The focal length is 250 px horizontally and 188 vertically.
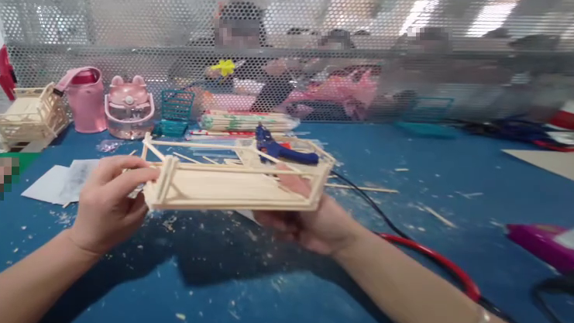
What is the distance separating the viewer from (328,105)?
0.80 m

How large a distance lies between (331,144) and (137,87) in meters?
0.49

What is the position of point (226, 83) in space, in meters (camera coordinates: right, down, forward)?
(-0.202, -0.396, 0.932)

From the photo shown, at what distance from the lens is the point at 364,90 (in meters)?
0.86

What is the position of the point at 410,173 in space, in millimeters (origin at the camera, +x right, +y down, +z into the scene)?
(206, 20, 632)

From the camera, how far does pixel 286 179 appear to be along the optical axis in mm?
280

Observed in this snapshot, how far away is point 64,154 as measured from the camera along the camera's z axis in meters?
0.39

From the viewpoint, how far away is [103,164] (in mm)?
189

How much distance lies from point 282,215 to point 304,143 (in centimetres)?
31.7

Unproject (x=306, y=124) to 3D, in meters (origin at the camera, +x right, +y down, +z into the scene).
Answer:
(0.053, -0.137, 0.780)

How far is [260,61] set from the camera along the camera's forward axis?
951 millimetres

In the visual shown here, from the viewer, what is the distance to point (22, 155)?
350 millimetres

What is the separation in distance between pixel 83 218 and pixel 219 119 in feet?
1.51

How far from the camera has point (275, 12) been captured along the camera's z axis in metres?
3.69

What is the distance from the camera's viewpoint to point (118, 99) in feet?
1.40
